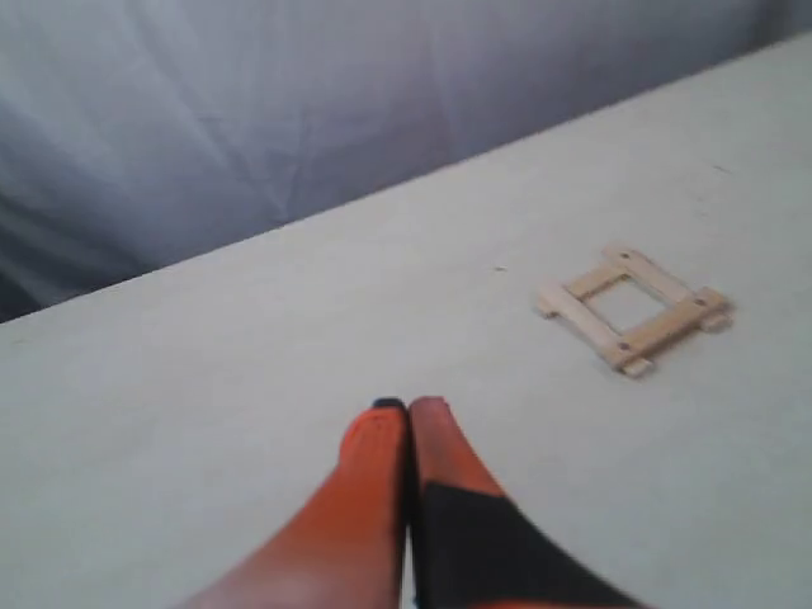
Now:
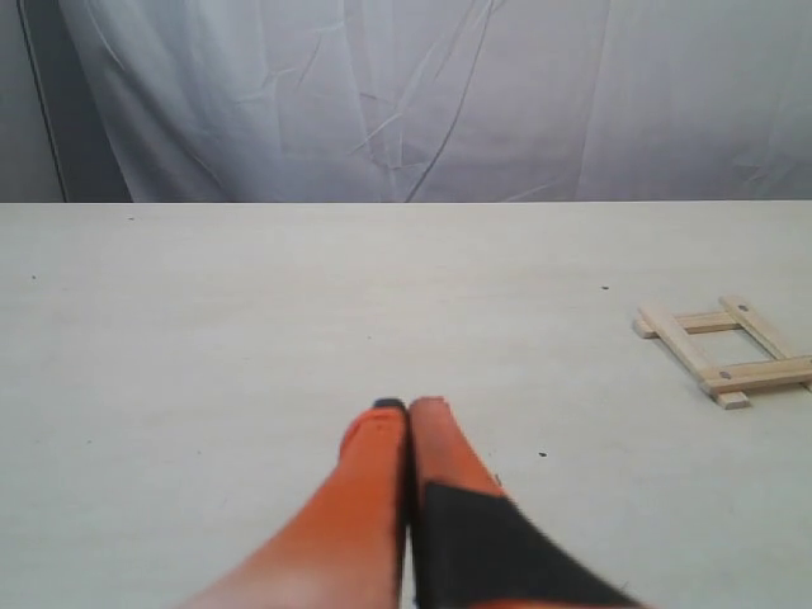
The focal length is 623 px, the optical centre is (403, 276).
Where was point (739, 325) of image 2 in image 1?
[625, 275]
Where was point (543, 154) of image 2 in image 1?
[406, 118]
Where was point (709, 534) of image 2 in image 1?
[643, 531]
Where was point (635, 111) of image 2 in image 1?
[480, 48]
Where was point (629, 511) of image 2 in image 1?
[570, 533]
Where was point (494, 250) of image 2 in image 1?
[385, 259]
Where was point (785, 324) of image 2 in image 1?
[668, 254]
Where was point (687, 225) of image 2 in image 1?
[559, 161]
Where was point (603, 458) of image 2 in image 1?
[536, 479]
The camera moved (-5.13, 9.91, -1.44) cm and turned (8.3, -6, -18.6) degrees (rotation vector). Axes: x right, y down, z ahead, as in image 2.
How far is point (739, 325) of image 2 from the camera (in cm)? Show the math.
Same point in image 1: (625, 275)
Lens distortion: small
With the camera's turn undone = (625, 275) rotated by (-8.3, 6, 18.6) degrees = (678, 453)
Disparity in y = 453 - 325 = 128 px
Pixels from centre = 453 - 276 = 177 px
Depth = (focal length · move down - pixels from centre · move ahead) / disparity = (623 · 9.91 - 177 · (-1.44)) / 128 = (6173.93 - (-254.88)) / 128 = 6428.81 / 128 = 50.2 cm
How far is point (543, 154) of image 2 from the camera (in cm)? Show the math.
Same point in image 1: (406, 118)
Lens distortion: small
With the camera's turn undone = (406, 118) rotated by (-8.3, 6, 18.6) degrees = (505, 228)
Disparity in y = 228 - 154 = 74 px
Pixels from centre = 228 - 276 = -48 px
Depth = (focal length · move down - pixels from centre · move ahead) / disparity = (623 · 9.91 - (-48) · (-1.44)) / 74 = (6173.93 - 69.12) / 74 = 6104.81 / 74 = 82.5 cm
